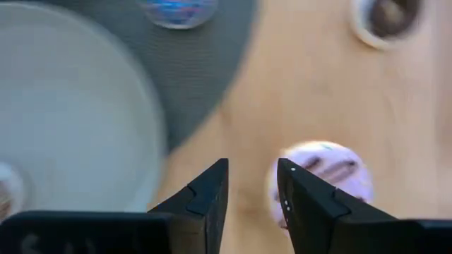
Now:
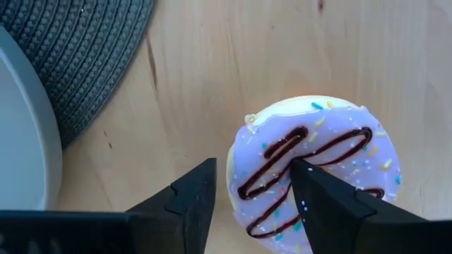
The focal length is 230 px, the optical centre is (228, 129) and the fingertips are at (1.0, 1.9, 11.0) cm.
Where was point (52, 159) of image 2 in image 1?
[163, 165]
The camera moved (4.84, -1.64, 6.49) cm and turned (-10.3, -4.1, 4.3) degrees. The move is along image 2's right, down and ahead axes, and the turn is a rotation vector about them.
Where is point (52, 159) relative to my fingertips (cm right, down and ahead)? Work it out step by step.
In image 1: (163, 165)
Lens distortion: small
With the camera's turn undone = (163, 165) rotated by (10.3, 4.1, -4.3) degrees = (182, 127)
Parallax in x = 182 − 52 = 130 px
Pixels from centre = 182 − 228 = -46 px
Depth = (focal length × move right − pixels from centre × move ahead) ÷ parallax = (230 × 4.84 − (-46) × 6.49) ÷ 130 = (1113.2 − (-298.54)) ÷ 130 = 1411.74 ÷ 130 = 10.9 cm
Right of the camera = (x − centre x) × depth ÷ focal length = (52 − 228) × 10.9 ÷ 230 = -8.3 cm
Down from the camera = (y − centre y) × depth ÷ focal length = (159 − 129) × 10.9 ÷ 230 = 1.4 cm
From the fingertips = (right, down, depth) − fingertips = (-8.3, 1.4, 10.9) − (1.0, 1.9, 11.0) = (-9.3, -0.5, -0.1) cm
Between the fingers? no
